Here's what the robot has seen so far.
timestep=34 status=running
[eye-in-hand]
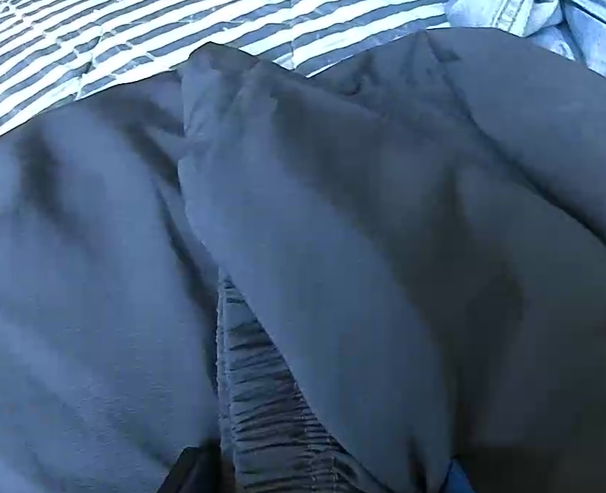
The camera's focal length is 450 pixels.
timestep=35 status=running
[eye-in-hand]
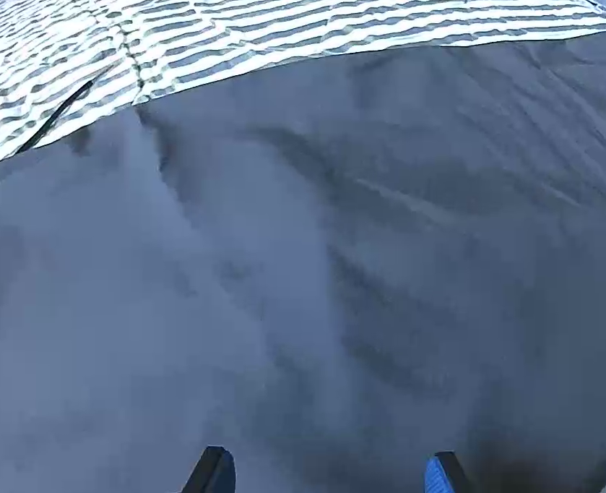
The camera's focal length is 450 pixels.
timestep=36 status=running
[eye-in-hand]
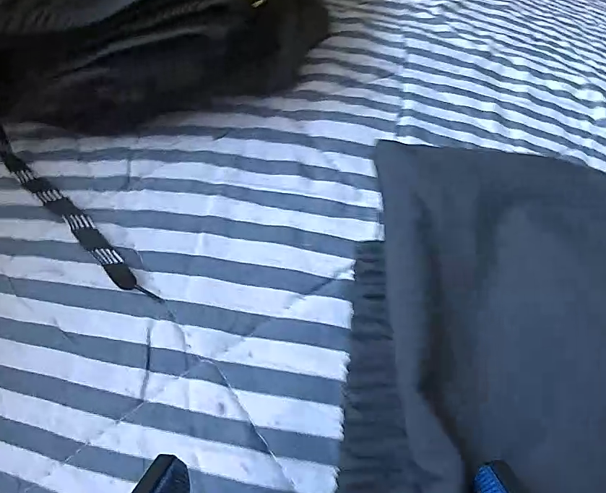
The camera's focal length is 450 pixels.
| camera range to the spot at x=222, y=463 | 6.4 inches |
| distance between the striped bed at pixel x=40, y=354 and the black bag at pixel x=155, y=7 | 8.2 inches |
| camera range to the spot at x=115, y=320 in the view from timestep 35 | 6.4 inches |
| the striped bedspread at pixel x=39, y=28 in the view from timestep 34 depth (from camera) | 11.4 inches |
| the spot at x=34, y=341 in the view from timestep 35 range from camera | 6.3 inches |
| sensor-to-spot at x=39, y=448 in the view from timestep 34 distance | 4.3 inches |
